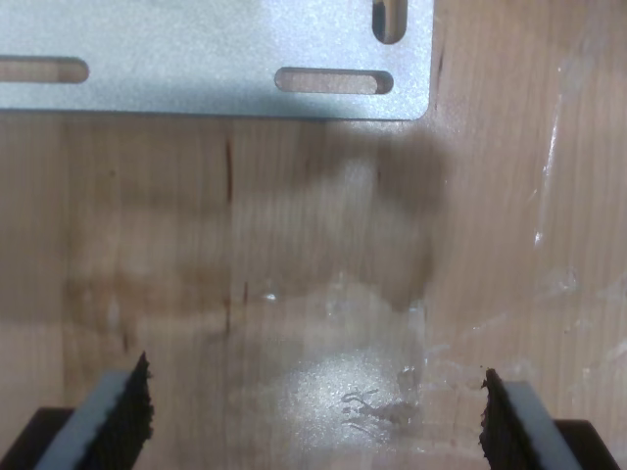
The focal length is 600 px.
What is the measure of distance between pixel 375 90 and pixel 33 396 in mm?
122

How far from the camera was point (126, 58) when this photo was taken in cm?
14.6

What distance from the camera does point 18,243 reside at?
15.3cm

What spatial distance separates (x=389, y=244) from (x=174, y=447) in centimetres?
8.3

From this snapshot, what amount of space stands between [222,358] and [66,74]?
0.084 m

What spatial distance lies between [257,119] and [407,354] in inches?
3.17

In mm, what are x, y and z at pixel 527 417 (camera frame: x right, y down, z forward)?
(36, 32, 103)

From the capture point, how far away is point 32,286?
0.510 feet

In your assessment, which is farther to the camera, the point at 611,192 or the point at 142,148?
the point at 611,192

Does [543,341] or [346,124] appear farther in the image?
[543,341]

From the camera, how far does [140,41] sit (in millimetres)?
146

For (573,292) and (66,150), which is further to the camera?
(573,292)

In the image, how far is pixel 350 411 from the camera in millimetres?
176

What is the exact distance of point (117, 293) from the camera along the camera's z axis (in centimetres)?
15.9

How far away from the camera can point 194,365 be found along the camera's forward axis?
0.545 feet

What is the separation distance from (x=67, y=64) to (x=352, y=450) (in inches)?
5.18

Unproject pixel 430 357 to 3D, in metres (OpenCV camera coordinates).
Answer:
(0.033, 0.037, 0.178)

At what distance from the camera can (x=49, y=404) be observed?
16.1cm

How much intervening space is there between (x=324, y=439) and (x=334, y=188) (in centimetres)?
7.4

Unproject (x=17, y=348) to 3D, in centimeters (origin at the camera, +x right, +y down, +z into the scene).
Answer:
(-7.9, 3.0, 15.7)

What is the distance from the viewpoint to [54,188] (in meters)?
0.152
